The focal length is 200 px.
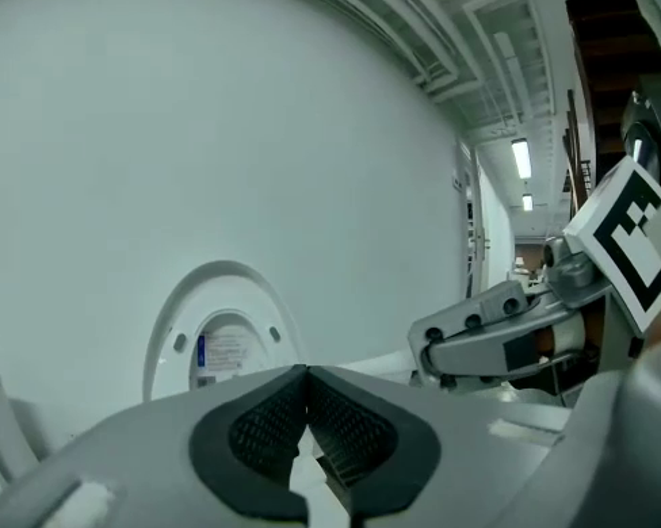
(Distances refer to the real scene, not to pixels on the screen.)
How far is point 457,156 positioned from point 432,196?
89.1cm

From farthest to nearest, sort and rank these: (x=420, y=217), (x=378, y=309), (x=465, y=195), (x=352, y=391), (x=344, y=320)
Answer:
1. (x=465, y=195)
2. (x=420, y=217)
3. (x=378, y=309)
4. (x=344, y=320)
5. (x=352, y=391)

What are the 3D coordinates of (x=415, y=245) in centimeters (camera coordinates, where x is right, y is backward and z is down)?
(48.6, -114.9, -10.5)

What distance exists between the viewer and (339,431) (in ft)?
0.251

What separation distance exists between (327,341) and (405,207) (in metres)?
0.806

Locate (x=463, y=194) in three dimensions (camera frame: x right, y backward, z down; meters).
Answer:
(1.287, -1.773, -0.664)

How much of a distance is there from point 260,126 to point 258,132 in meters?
0.024

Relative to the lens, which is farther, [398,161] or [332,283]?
[398,161]

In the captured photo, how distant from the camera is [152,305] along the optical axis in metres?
0.383

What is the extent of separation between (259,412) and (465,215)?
2216mm

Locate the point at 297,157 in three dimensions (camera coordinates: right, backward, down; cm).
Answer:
(-10.6, -64.2, -36.2)

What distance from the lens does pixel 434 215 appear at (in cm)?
132.2

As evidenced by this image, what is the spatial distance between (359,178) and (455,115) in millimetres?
2074

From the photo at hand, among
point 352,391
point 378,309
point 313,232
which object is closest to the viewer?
point 352,391

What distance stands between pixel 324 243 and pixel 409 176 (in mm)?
756

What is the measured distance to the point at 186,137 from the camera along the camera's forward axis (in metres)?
0.420

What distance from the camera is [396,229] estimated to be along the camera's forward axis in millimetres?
1019

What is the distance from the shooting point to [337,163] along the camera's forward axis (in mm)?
758

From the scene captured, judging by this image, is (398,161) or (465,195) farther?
(465,195)

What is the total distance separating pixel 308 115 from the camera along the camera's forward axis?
0.668 m

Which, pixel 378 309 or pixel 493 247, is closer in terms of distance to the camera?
pixel 378 309

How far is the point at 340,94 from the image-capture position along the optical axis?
0.776 meters

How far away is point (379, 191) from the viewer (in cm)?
92.8
